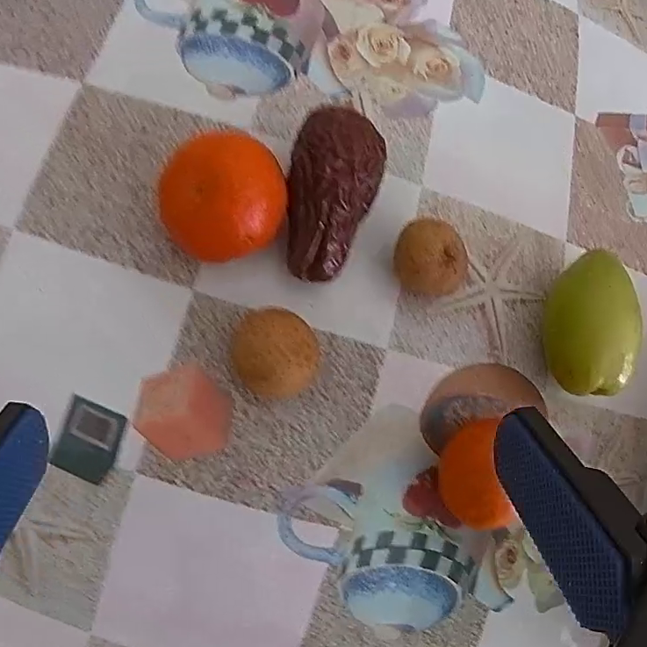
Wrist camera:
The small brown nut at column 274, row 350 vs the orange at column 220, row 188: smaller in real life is the small brown nut.
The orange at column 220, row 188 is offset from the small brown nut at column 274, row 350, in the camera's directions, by 2 cm left, 5 cm up and 0 cm forward.
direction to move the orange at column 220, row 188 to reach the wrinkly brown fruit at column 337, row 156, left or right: right
